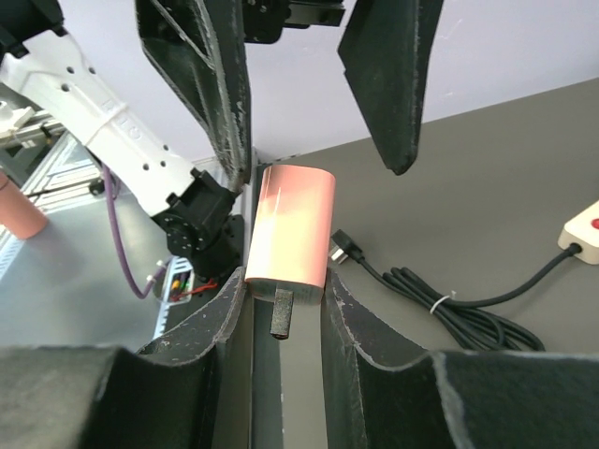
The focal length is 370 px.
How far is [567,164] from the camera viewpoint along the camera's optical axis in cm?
50.2

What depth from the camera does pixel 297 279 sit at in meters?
0.114

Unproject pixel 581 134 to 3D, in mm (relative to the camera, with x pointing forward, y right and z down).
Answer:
(536, 418, -138)

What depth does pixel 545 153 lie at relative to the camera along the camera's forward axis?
0.528m

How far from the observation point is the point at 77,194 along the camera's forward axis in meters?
0.797

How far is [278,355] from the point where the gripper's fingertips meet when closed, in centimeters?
30.0

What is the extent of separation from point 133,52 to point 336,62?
348 mm

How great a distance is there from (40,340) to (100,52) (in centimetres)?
46.8

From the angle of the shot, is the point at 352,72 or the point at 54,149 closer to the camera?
the point at 352,72

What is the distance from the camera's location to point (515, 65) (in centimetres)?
66.6

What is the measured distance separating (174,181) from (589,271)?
462 mm

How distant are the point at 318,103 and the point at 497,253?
426mm

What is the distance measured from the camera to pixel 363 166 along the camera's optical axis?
24.23 inches

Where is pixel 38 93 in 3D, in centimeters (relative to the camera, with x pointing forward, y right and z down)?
(34.6, -24.9, -12.9)

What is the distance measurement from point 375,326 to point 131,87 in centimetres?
70.6

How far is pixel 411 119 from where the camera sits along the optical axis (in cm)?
13.2

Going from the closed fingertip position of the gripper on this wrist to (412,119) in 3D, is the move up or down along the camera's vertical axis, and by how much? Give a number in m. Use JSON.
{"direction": "up", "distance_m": 0.059}

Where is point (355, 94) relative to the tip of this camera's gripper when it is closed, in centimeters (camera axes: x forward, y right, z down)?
(1.3, 2.8, -7.9)

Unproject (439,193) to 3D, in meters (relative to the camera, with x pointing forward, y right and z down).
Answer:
(0.526, 0.201, -0.050)

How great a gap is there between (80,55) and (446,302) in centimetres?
44.7

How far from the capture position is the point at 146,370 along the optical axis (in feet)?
0.134

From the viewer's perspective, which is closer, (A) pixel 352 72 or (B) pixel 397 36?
(B) pixel 397 36

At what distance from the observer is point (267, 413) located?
37.7 centimetres

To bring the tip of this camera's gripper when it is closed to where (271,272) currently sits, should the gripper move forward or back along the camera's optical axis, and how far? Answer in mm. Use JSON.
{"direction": "back", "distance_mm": 34}

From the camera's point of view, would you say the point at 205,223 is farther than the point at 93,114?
Yes

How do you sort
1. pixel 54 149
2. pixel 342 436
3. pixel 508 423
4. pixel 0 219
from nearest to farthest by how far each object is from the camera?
pixel 508 423 < pixel 342 436 < pixel 0 219 < pixel 54 149

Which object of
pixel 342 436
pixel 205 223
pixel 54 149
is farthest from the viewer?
pixel 54 149
